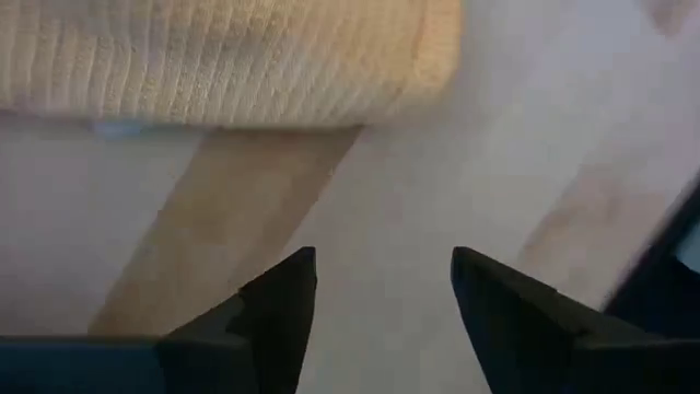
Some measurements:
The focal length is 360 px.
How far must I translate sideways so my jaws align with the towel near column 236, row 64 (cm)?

left 4.6

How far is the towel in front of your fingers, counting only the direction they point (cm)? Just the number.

1.8

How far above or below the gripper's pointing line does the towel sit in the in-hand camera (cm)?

up 5.8

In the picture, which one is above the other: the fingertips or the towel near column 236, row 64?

the towel near column 236, row 64

